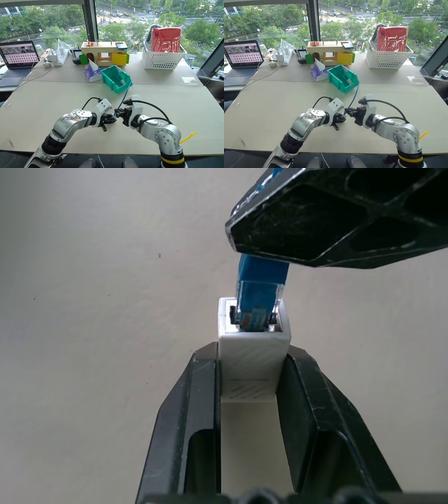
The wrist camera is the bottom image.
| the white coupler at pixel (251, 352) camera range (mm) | 81 |
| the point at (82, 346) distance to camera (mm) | 109 |
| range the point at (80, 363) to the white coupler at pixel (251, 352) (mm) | 70 |
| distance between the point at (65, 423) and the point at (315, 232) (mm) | 104 |
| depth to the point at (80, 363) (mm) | 107 |
